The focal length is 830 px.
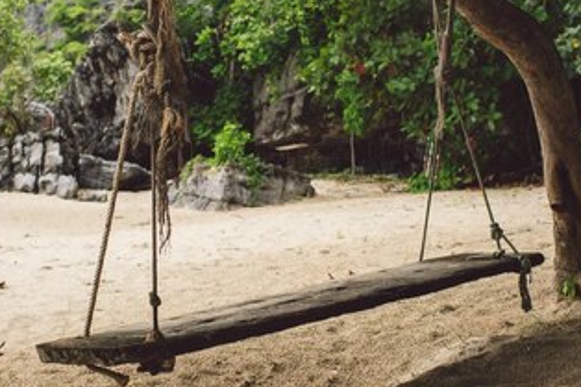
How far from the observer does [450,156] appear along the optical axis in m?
10.6

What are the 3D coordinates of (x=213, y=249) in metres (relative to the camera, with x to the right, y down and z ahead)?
(-0.64, 0.46, 6.91)

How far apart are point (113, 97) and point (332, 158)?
13.2ft

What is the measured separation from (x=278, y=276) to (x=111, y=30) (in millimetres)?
10422

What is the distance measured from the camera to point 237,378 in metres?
3.21

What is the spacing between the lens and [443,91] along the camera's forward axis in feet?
10.4

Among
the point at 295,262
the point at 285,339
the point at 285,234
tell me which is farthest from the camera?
the point at 285,234

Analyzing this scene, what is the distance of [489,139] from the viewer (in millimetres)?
10418

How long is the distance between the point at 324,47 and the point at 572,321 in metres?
8.38

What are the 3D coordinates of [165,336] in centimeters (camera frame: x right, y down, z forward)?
(-32, 37, 216)

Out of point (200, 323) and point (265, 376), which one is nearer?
point (200, 323)

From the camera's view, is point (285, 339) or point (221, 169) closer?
point (285, 339)

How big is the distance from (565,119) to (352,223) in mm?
4705

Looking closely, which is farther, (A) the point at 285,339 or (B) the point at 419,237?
(B) the point at 419,237

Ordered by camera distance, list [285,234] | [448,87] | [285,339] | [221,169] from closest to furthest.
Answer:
[448,87] → [285,339] → [285,234] → [221,169]

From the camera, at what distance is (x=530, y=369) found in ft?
8.83

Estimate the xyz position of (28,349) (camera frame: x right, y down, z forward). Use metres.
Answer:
(-1.21, 0.72, 3.86)

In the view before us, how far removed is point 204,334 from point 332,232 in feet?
17.2

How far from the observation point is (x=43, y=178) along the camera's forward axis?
1301 cm

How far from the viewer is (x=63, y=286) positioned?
5.50 metres

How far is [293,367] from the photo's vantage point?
10.8 ft

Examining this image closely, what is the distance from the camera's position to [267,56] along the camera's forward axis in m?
13.4

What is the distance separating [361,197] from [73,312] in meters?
6.19
